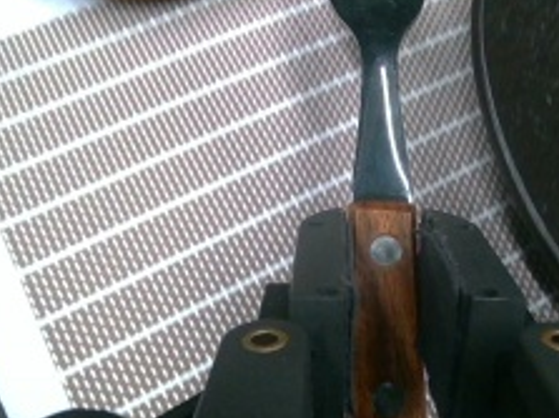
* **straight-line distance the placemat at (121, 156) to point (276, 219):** 1.6 in
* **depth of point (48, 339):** 4.7 in
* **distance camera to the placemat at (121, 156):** 5.4 in
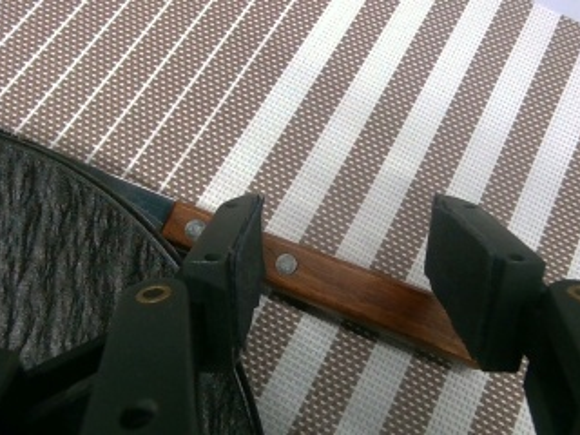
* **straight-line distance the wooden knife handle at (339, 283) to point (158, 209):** 2.2 in
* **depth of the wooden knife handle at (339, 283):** 4.4 in
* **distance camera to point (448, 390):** 4.3 in
